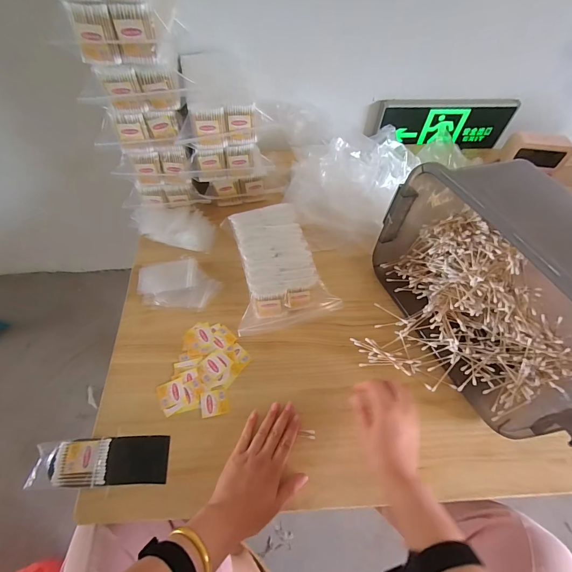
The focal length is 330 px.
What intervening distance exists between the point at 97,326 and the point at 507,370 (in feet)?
3.87

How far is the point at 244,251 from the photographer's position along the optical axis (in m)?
0.58

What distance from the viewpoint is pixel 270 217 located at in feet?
2.05

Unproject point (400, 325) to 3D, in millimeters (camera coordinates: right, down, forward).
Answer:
(199, 68, 566)

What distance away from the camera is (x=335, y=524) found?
86.4cm

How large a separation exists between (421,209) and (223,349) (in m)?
0.51

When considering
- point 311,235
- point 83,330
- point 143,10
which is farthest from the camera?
point 83,330

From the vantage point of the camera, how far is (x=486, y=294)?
55.6cm

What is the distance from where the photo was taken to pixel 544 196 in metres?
0.44

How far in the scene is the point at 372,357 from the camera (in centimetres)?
54.7

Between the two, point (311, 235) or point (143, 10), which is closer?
point (143, 10)

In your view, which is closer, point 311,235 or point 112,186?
point 311,235

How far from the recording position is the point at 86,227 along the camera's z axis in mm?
1334

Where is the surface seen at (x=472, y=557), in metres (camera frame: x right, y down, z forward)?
(0.181, 0.263, 0.317)

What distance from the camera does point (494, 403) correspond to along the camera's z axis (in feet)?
1.63

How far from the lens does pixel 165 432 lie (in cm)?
49.9

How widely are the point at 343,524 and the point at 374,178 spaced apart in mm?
874

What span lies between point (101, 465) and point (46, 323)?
0.84m

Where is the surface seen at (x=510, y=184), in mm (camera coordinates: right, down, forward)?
(307, -139, 446)

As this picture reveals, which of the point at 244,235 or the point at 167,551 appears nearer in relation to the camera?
the point at 167,551

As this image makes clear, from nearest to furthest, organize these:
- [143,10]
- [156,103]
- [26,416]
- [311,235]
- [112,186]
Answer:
[143,10], [156,103], [311,235], [26,416], [112,186]

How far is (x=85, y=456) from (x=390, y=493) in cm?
43.0

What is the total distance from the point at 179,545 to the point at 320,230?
54.9 cm
